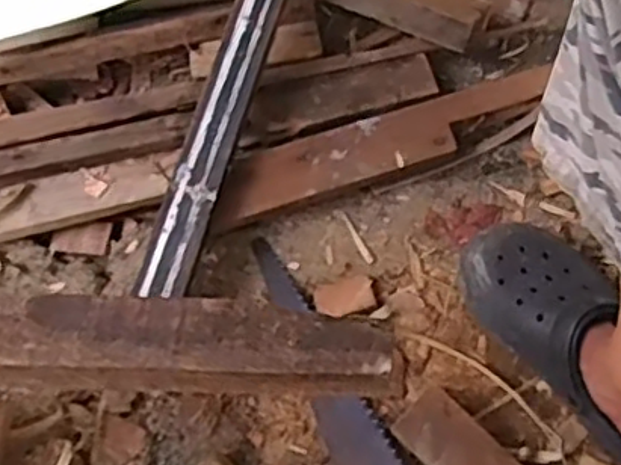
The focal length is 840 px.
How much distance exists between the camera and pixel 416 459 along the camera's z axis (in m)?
0.787

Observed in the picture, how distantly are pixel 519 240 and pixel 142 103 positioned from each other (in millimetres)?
416

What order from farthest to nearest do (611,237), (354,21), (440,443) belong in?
(354,21), (440,443), (611,237)

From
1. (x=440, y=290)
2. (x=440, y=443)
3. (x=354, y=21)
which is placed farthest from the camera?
(x=354, y=21)

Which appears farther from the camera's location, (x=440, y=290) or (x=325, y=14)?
(x=325, y=14)

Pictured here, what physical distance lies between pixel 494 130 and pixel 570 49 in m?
0.321

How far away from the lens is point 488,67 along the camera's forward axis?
3.086ft

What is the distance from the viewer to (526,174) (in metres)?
0.888

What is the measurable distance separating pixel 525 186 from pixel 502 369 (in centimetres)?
19.4

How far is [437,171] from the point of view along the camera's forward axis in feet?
2.960

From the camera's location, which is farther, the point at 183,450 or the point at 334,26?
the point at 334,26

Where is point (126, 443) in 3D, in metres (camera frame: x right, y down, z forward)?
(-0.165, 0.193, 0.876)

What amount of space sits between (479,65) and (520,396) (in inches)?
14.64

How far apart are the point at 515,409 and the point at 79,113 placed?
0.534 metres

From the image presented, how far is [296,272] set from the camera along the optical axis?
34.92 inches

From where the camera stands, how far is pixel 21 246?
0.943m

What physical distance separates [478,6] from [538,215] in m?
0.234

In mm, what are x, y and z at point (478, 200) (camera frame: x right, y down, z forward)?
(177, -33, 884)

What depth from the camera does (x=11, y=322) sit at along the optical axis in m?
0.554

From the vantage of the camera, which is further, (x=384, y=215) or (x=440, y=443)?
(x=384, y=215)

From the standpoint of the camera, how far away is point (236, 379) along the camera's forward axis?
0.546 metres

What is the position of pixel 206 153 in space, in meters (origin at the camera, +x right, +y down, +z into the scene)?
(-0.096, -0.078, 0.840)

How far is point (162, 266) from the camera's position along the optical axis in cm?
84.1
